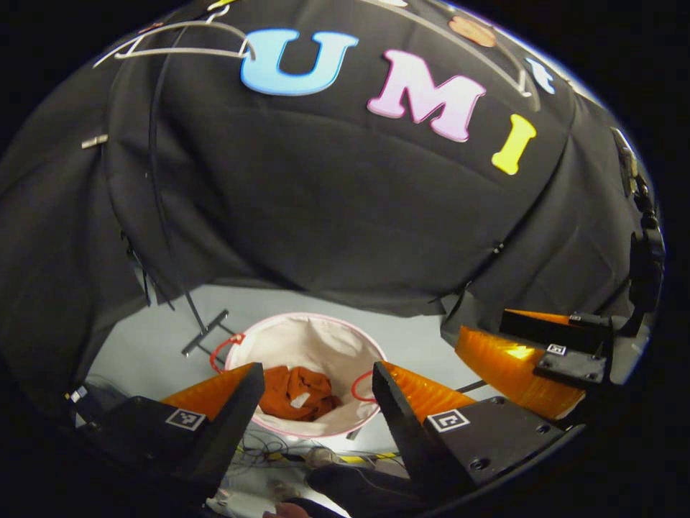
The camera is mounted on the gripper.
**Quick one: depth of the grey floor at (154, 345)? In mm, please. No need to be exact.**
648 mm

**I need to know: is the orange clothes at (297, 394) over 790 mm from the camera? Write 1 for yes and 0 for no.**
0

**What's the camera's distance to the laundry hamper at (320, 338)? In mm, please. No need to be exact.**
568 mm

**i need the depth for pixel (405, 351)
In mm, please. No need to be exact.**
1003 mm

